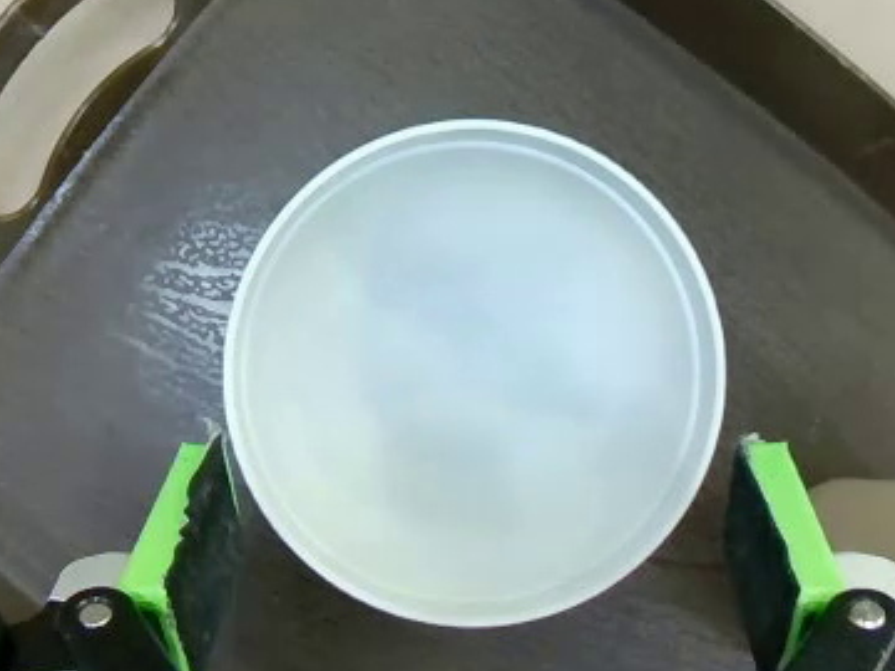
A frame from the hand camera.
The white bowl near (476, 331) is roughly 0.113 m across.
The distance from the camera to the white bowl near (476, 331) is 0.226 m.
